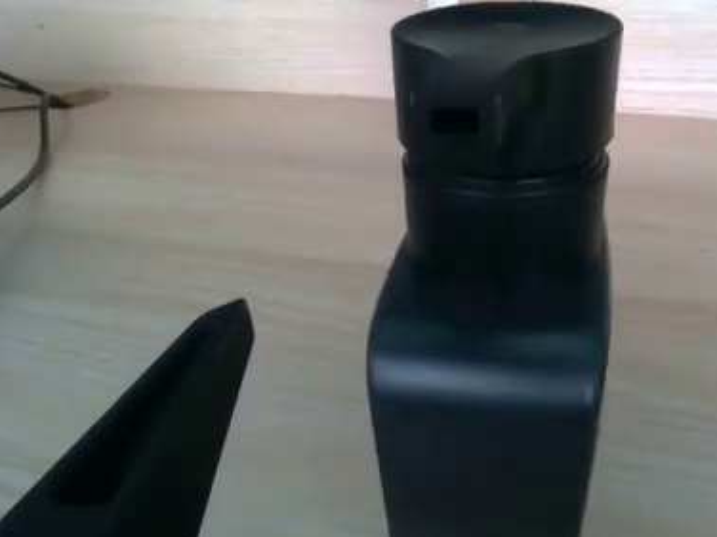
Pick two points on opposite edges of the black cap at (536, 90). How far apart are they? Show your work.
Physical size ≈ 2.8 cm
Opposite edges: (395, 90), (614, 90)
Size in pixels = 614 − 395 = 219 px
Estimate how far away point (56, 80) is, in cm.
55.7
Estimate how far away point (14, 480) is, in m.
0.211
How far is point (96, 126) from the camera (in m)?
0.467
